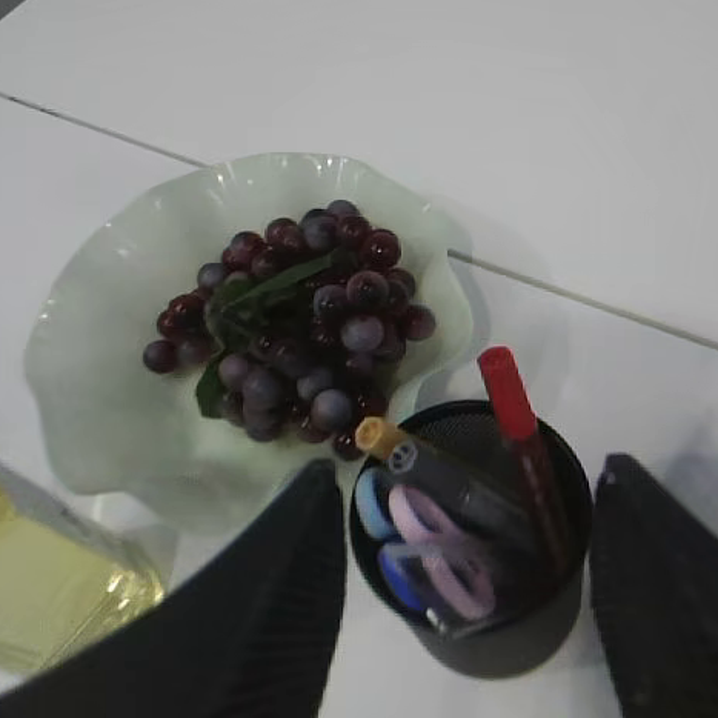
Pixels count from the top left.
end effector approach distance the red pen seen at (505, 386) ... 12 centimeters
lateral correction for the red pen seen at (505, 386) ... right
